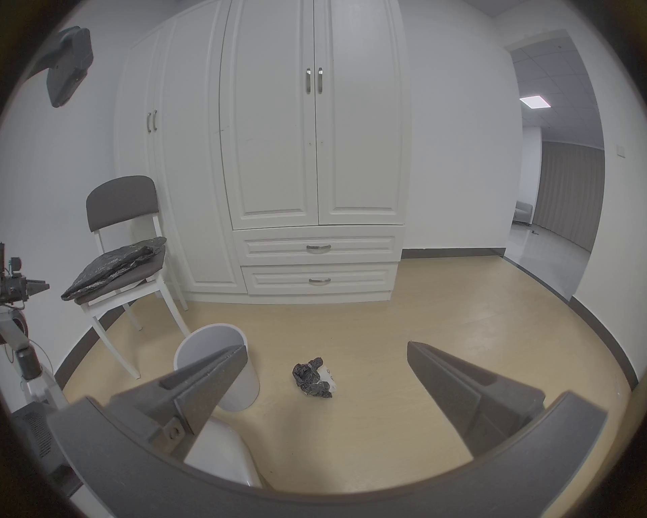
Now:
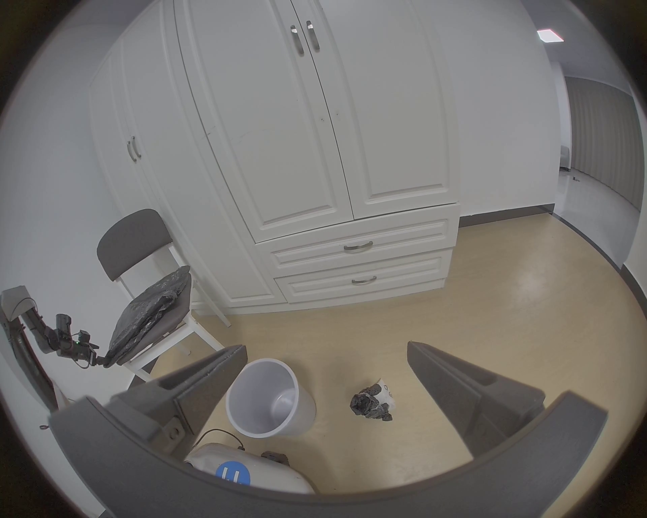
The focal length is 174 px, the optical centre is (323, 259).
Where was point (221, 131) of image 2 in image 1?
[233, 131]
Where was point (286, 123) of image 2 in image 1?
[283, 139]
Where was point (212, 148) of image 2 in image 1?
[220, 142]
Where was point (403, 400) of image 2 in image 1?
[344, 387]
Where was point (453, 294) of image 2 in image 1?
[398, 306]
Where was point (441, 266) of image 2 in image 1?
[388, 279]
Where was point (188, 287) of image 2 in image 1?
[162, 254]
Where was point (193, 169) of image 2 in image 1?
[199, 154]
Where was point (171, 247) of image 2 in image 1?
[155, 217]
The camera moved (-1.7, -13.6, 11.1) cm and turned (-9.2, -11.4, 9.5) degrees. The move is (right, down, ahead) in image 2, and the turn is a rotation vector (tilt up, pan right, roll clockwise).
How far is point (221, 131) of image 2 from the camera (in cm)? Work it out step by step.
In image 1: (233, 131)
Lens distortion: too large to triangulate
Depth ≈ 43.3 cm
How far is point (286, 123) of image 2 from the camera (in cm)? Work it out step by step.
In image 1: (283, 139)
Lens distortion: too large to triangulate
Depth ≈ 42.8 cm
